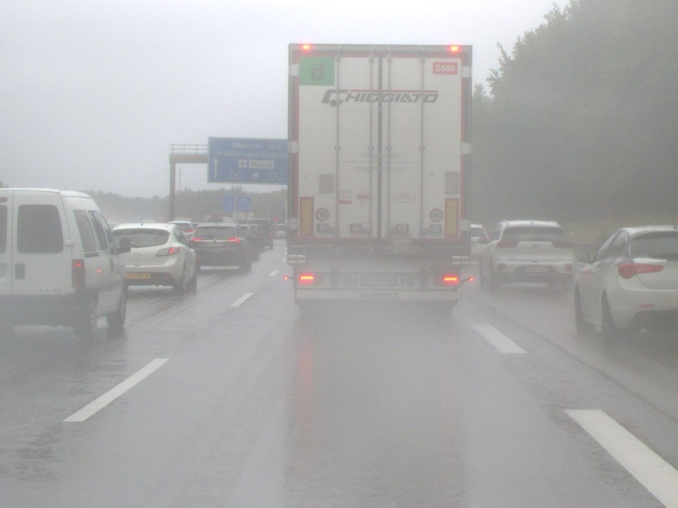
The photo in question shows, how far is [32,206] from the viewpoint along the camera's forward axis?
70.1ft

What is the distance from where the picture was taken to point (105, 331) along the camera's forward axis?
846 inches

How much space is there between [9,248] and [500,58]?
7615 millimetres

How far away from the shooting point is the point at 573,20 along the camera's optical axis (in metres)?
24.7

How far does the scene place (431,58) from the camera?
24921mm

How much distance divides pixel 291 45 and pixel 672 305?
24.6ft

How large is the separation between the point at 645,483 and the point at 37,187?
12530 mm

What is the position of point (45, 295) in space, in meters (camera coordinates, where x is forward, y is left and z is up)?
(21.27, 3.47, -0.49)

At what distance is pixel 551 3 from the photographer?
2465 centimetres

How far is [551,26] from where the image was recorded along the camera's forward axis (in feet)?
81.3

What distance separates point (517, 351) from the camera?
20.6 metres

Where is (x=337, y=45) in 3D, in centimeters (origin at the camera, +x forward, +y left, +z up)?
(2494, 2, 289)

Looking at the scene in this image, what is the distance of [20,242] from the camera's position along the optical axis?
2125 centimetres

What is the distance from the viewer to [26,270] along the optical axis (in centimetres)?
2128

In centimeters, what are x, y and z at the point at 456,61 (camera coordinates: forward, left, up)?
(2495, -164, 268)
